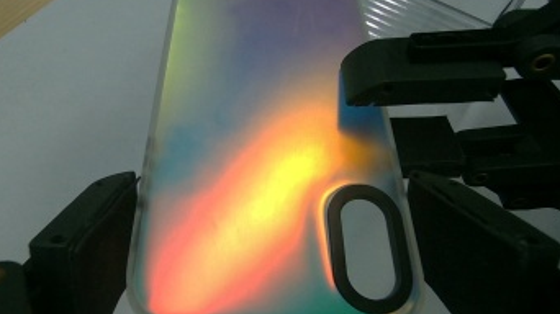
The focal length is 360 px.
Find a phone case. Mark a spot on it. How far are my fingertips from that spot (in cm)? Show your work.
Where the fingertips would meet: pixel (263, 195), depth ~ 11.4 cm
Phone case: pixel (264, 154), depth ~ 9.3 cm
Ahead = object depth - fingertip depth = 9.3 - 11.4 = -2.1 cm
Right of the fingertips ~ -0.1 cm
Down from the fingertips ~ -1.2 cm
Total distance = sqrt(ahead**2 + right**2 + down**2) = sqrt((-2.1)**2 + (-0.1)**2 + (-1.2)**2) = 2.4 cm
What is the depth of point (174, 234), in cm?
8.5
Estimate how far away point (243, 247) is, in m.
0.084
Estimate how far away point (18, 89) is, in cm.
30.8
